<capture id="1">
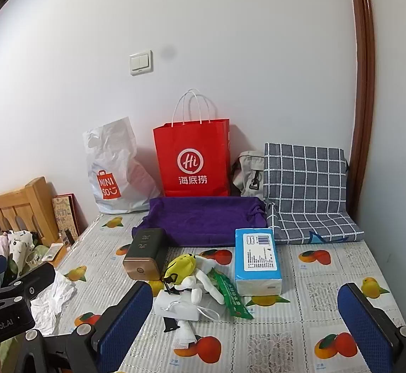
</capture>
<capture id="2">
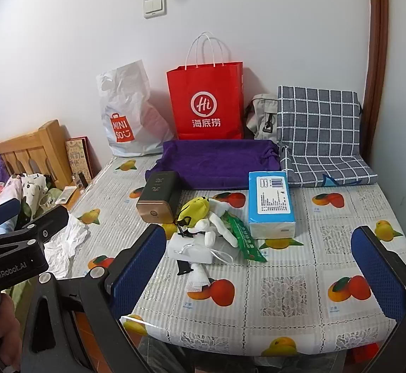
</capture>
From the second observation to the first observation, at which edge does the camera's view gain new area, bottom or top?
top
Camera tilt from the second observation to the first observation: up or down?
up
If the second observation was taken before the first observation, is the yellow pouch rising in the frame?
no
